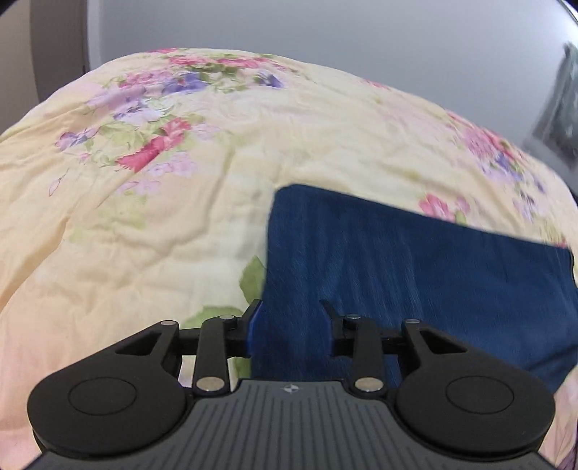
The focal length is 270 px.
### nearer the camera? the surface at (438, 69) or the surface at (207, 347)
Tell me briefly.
Looks like the surface at (207, 347).

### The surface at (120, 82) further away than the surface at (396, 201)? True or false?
True

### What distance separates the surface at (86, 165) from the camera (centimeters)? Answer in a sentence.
I'd say 25.5 cm.

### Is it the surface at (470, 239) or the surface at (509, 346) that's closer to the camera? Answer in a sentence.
That's the surface at (509, 346).

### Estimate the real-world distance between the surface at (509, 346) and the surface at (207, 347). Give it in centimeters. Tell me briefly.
Roughly 31.2 cm in a straight line.

